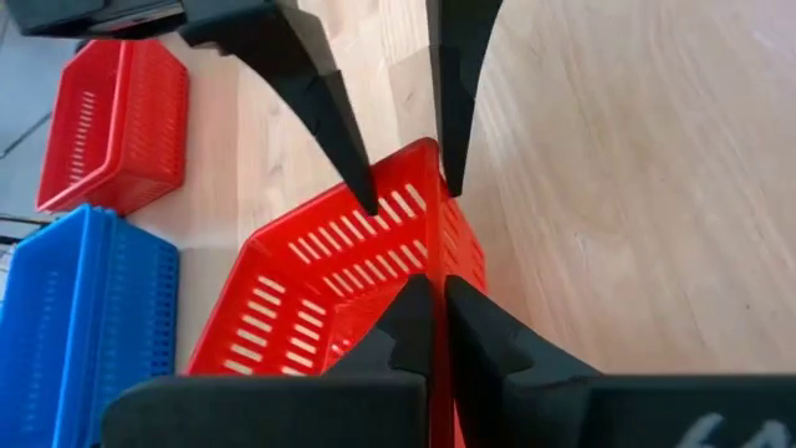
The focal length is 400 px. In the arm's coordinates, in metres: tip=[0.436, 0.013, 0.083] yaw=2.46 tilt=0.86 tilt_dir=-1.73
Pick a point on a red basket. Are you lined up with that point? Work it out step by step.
Red basket: at (115, 161)
Spot straight below the gripper: (520, 330)
Error right in the image ~ -0.266 m
Error up in the image ~ 0.129 m
Image right, in the arm's axes = (cos(yaw), sin(yaw)) = (cos(2.46), sin(2.46)) = (-0.777, 0.630)
Image up, in the arm's axes = (-sin(yaw), cos(yaw)) = (-0.630, -0.777)
Move = error right * image right + error up * image up = -0.266 * (-0.777, 0.630) + 0.129 * (-0.630, -0.777) = (0.125, -0.268) m
Goal = tip + move = (0.436, 0.013) + (0.125, -0.268) = (0.561, -0.255) m
Length of the move = sqrt(0.125**2 + (-0.268)**2) = 0.296 m
Lined up (within 0.02 m)? 0.296 >= 0.02, so no
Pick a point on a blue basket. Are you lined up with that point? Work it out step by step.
Blue basket: at (90, 306)
Spot straight below the gripper: (520, 330)
Error right in the image ~ -0.247 m
Error up in the image ~ 0.021 m
Image right, in the arm's axes = (cos(yaw), sin(yaw)) = (cos(2.46), sin(2.46)) = (-0.777, 0.630)
Image up, in the arm's axes = (-sin(yaw), cos(yaw)) = (-0.630, -0.777)
Move = error right * image right + error up * image up = -0.247 * (-0.777, 0.630) + 0.021 * (-0.630, -0.777) = (0.179, -0.172) m
Goal = tip + move = (0.436, 0.013) + (0.179, -0.172) = (0.615, -0.159) m
Length of the move = sqrt(0.179**2 + (-0.172)**2) = 0.248 m
Lined up (within 0.02 m)? 0.248 >= 0.02, so no
